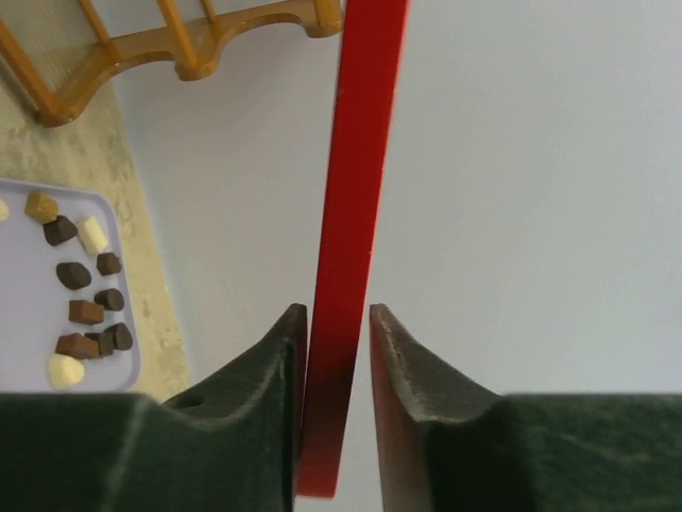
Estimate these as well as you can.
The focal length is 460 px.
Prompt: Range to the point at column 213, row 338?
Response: 27.2 in.

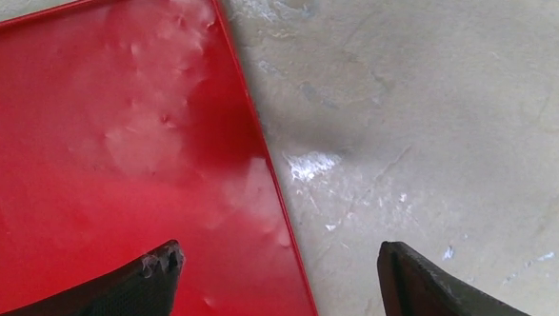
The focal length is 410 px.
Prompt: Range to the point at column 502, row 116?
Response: 6.9 in.

